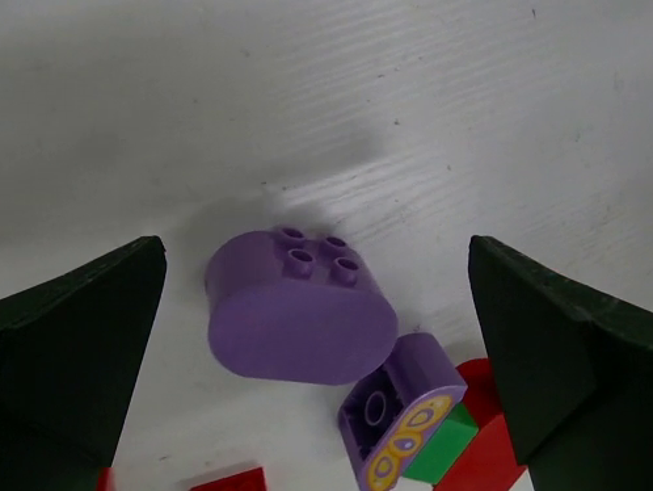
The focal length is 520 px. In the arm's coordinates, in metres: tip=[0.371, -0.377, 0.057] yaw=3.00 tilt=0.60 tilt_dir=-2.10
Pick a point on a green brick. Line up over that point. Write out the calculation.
Green brick: pixel (443, 447)
Going straight down, the gripper lands at: (291, 206)
Error right in the image ≈ 0.053 m
Error up in the image ≈ -0.097 m
Image right, in the arm's axes = (cos(yaw), sin(yaw)) = (cos(3.00), sin(3.00)) = (-0.990, 0.141)
Image up, in the arm's axes = (-sin(yaw), cos(yaw)) = (-0.141, -0.990)
Move = error right × image right + error up × image up = 0.053 × (-0.990, 0.141) + (-0.097) × (-0.141, -0.990) = (-0.039, 0.104) m
Goal = tip + move = (0.371, -0.377) + (-0.039, 0.104) = (0.332, -0.273) m
Distance to move = √((-0.039)² + 0.104²) = 0.111 m
Lined up before moving (within 0.02 m)? 0.111 ≥ 0.02, so no
